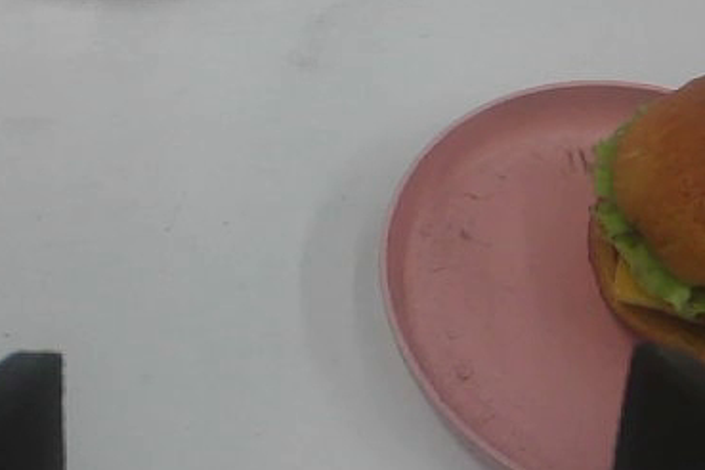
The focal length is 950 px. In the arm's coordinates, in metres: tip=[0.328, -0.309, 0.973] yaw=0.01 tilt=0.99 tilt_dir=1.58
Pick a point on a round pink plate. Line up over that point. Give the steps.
Round pink plate: pixel (495, 302)
Spot straight below the gripper: below the picture
Error right in the picture: about 0.071 m
Error up in the picture: about 0.143 m
Picture right, in the arm's axes = (cos(yaw), sin(yaw)) = (cos(0.01), sin(0.01)) = (1.000, 0.010)
Picture up, in the arm's axes = (-sin(yaw), cos(yaw)) = (-0.010, 1.000)
Move = error right * picture right + error up * picture up = 0.071 * (1.000, 0.010) + 0.143 * (-0.010, 1.000) = (0.070, 0.144) m
Target = tip + move = (0.328, -0.309) + (0.070, 0.144) = (0.398, -0.165) m
Distance to move = sqrt(0.070^2 + 0.144^2) = 0.160 m
Lined up before moving (within 0.02 m)? 0.160 >= 0.02, so no
